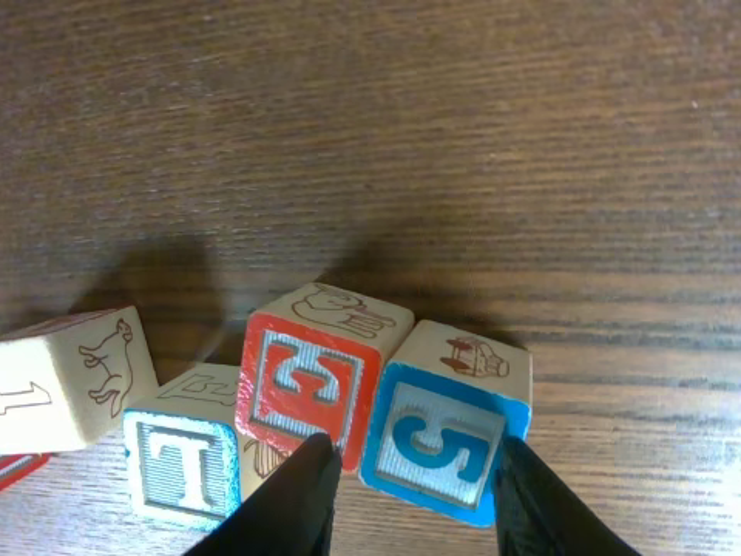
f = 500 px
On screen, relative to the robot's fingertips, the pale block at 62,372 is higher.
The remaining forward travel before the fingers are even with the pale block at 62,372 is 1.1 inches.
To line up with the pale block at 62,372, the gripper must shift left.
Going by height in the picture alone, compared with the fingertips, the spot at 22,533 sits lower.
